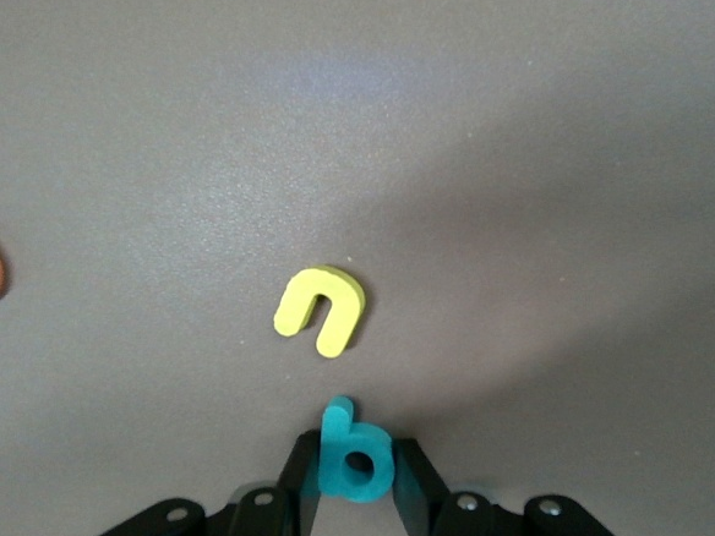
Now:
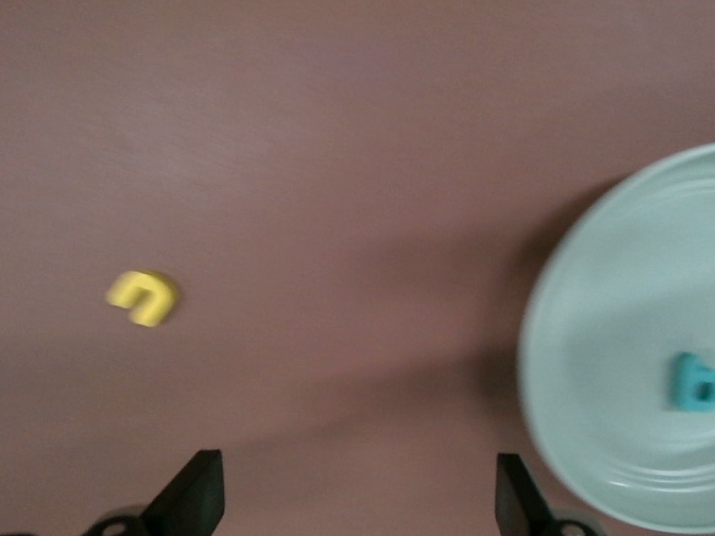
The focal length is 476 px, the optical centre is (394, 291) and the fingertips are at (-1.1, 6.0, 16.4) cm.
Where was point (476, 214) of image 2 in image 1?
out of view
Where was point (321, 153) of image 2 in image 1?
out of view
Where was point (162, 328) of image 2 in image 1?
[353, 356]
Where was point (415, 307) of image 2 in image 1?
out of view
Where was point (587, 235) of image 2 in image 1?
out of view
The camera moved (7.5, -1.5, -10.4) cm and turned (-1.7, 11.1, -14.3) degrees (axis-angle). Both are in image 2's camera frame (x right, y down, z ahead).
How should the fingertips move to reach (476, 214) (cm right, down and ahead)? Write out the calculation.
In image 1: out of view, so can't triangulate
Depth by eye ≈ 23.6 cm
Right of the camera = (x − centre x) × depth ÷ focal length = (476 − 394) × 23.6 ÷ 476 = 4.1 cm
Down from the camera = (y − centre y) × depth ÷ focal length = (214 − 291) × 23.6 ÷ 476 = -3.8 cm
Offset = (right, down, depth) − fingertips = (4.1, -3.8, 23.6) − (-1.1, 6.0, 16.4) = (5.2, -9.8, 7.2) cm
Between the fingers? no
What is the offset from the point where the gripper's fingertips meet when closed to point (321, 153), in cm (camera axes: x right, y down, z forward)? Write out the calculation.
In image 1: out of view, so can't triangulate
Depth by eye ≈ 22.9 cm
Right of the camera = (x − centre x) × depth ÷ focal length = (321 − 394) × 22.9 ÷ 476 = -3.5 cm
Down from the camera = (y − centre y) × depth ÷ focal length = (153 − 291) × 22.9 ÷ 476 = -6.6 cm
Offset = (right, down, depth) − fingertips = (-3.5, -6.6, 22.9) − (-1.1, 6.0, 16.4) = (-2.4, -12.6, 6.5) cm
Between the fingers? no
